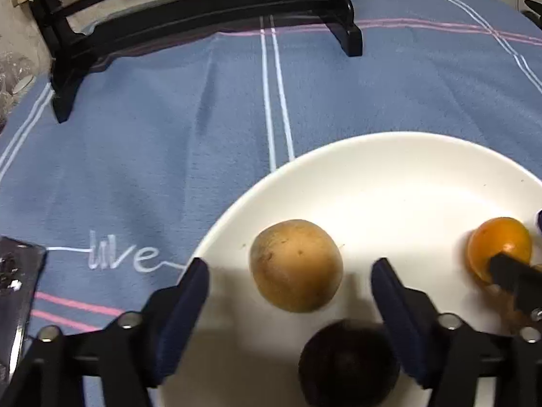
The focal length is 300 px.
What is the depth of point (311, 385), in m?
0.101
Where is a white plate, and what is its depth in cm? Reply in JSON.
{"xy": [403, 197], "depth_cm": 16.6}
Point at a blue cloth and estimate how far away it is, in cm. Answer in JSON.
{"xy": [166, 138], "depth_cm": 21.5}
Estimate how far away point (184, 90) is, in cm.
25.1
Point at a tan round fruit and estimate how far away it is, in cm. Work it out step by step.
Position in the image: (294, 258)
Edge pixels: (278, 223), (315, 309)
Size in pixels = √((315 - 278)² + (309 - 223)²) = 94 px
True size ≈ 4.3 cm
Distance from the camera = focal length × true size / size in pixels = 300 × 4.3 / 94 = 13.7 cm
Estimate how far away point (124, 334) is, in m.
0.067
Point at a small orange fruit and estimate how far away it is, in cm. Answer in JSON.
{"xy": [494, 236], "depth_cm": 12.3}
